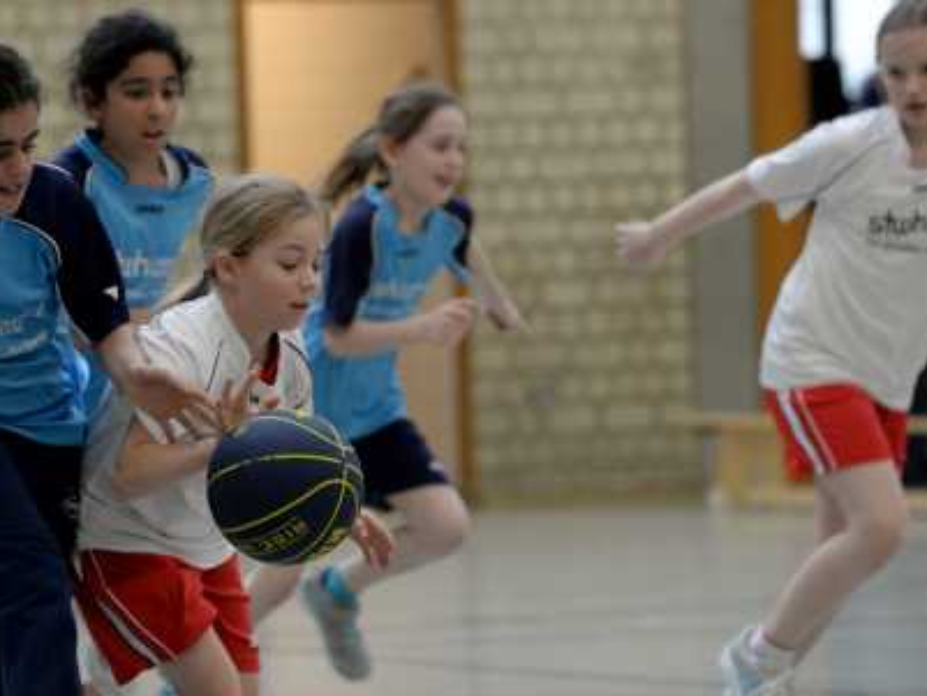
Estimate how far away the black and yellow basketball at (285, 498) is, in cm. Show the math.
Edges: (206, 488), (363, 488)
Real size ≈ 24.0 cm
Size in the image = 363 - 206 = 157 px
Focal length ≈ 4900 px
Distance from the camera = focal length × real size / size in the image = 4900 × 24.0 / 157 = 749.0 cm
